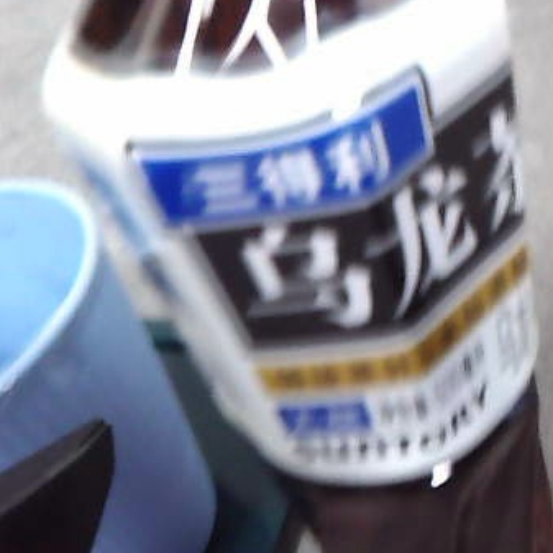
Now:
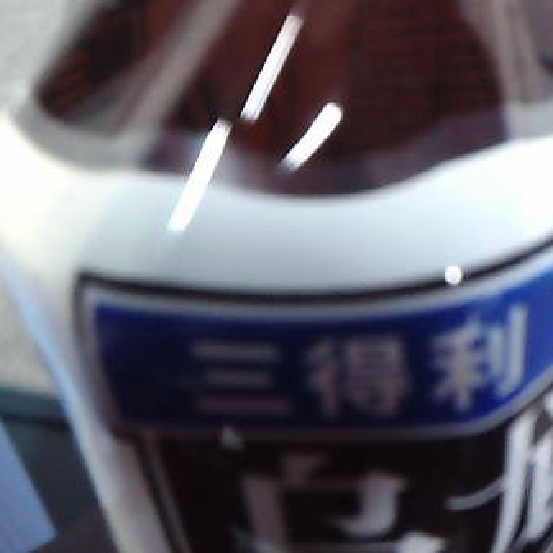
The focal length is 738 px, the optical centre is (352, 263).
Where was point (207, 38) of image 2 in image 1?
moved
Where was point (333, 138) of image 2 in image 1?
moved
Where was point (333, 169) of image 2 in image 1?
moved
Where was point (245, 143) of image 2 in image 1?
moved
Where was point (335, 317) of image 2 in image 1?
moved
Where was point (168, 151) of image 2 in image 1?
moved
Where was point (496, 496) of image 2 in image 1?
on the gripper
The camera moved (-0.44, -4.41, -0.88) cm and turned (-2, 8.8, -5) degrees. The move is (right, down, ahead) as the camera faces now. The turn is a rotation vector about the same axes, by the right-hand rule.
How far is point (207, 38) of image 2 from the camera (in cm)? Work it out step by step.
Same point in image 1: it moved, so can't triangulate
Estimated depth ≈ 8.2 cm
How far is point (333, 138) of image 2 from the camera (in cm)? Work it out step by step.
Same point in image 1: it moved, so can't triangulate
Estimated depth ≈ 7.8 cm
